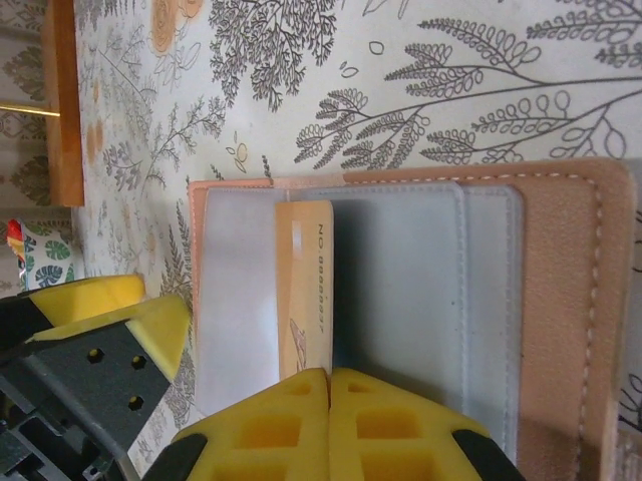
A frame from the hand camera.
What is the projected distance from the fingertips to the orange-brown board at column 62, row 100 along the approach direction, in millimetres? Around 355 mm
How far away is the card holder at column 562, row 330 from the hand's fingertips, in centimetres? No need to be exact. Around 5 cm
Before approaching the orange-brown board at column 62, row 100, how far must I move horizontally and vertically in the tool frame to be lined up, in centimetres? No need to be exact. 27 cm left and 3 cm up
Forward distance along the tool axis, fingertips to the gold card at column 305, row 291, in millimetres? Around 12 mm
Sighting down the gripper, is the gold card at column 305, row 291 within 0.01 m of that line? No
